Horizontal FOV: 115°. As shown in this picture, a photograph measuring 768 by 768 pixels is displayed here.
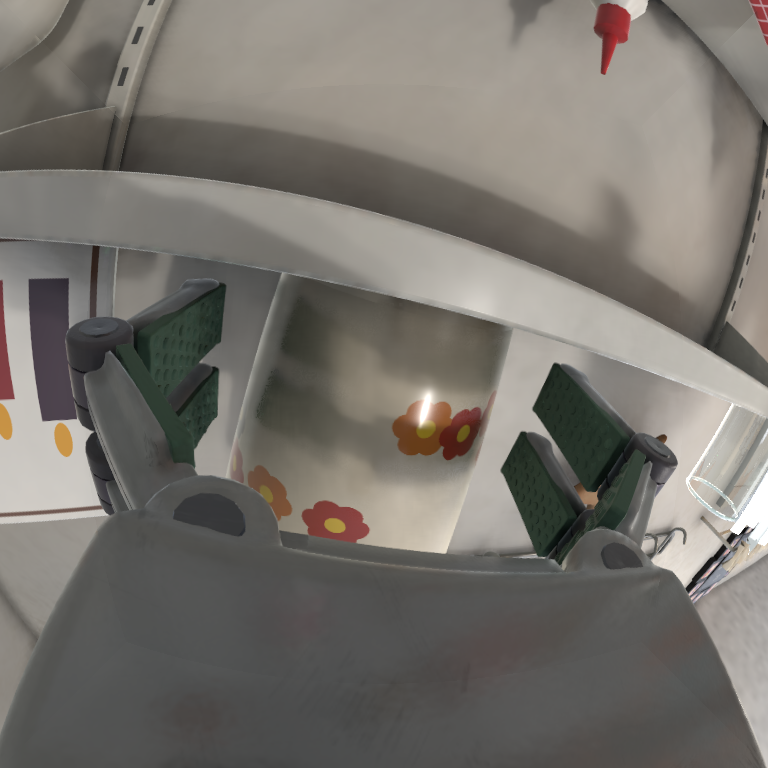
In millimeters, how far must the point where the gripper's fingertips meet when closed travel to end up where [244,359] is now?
140

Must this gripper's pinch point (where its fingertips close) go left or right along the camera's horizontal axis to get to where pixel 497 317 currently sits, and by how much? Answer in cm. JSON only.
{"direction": "right", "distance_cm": 2.9}

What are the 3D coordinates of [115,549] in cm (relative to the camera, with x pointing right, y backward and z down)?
(-2.5, -2.7, 1.6)

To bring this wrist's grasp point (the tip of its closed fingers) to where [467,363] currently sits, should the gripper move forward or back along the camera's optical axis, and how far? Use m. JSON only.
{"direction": "back", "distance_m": 0.022}

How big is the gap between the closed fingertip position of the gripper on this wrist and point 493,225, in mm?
159

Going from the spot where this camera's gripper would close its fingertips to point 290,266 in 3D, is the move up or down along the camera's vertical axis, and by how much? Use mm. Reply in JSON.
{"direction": "up", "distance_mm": 26}

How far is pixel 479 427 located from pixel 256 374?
0.256 feet

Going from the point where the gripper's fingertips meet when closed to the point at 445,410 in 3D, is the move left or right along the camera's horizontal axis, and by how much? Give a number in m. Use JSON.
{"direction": "right", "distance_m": 0.019}

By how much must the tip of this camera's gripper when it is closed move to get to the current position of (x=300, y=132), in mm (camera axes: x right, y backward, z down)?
(-46, -51, -144)

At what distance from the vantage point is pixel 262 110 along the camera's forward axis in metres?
0.170

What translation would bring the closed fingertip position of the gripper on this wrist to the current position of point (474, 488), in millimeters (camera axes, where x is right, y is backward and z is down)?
(82, -197, 92)

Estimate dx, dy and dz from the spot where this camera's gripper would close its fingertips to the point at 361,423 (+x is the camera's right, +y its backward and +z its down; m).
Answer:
(-0.005, 0.023, 0.009)

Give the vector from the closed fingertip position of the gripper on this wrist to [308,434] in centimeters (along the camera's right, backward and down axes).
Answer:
(-2.1, 1.9, 1.3)

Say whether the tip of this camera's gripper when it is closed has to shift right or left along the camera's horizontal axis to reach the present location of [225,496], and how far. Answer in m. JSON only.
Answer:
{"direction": "left", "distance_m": 0.017}

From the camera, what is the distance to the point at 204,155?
0.175 metres

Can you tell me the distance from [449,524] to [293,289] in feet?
0.337

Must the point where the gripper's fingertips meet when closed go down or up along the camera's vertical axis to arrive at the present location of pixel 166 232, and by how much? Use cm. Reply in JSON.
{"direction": "up", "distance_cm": 3.3}

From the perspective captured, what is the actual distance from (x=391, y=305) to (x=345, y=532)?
0.072 m

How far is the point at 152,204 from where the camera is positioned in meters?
0.063

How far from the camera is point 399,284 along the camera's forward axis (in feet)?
0.266
